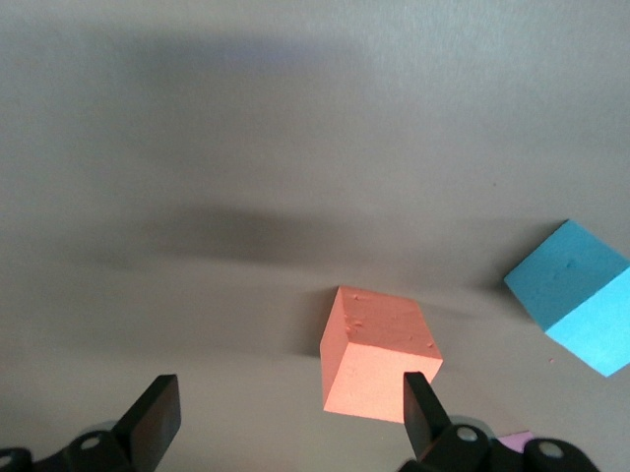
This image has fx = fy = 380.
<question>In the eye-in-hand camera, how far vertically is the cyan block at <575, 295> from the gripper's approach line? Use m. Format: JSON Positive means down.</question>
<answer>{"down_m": -0.020}</answer>
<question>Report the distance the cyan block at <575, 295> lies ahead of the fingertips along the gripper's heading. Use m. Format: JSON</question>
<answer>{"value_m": 0.056}</answer>
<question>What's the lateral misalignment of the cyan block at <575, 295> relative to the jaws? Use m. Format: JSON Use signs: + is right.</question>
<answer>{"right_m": 0.161}</answer>
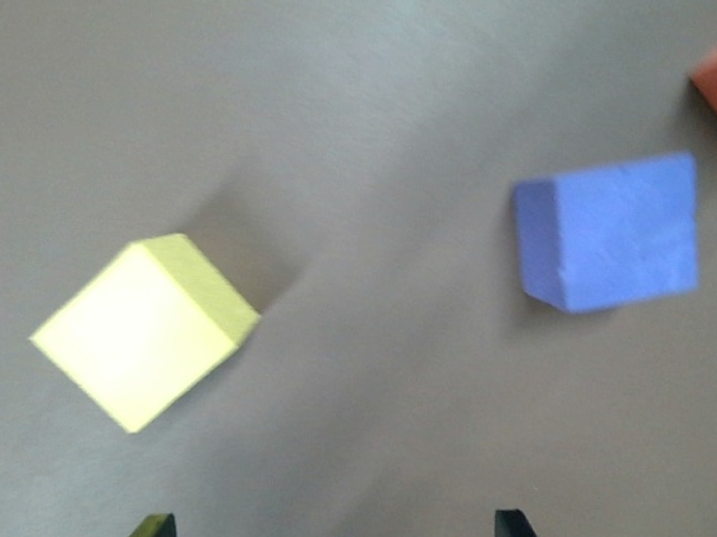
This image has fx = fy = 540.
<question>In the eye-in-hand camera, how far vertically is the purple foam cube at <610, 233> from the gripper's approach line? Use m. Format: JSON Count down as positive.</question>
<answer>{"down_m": -0.089}</answer>
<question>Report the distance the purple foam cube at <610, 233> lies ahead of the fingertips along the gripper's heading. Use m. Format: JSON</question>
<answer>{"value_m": 0.077}</answer>
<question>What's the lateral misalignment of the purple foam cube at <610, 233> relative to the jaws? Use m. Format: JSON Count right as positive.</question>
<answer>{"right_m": 0.113}</answer>
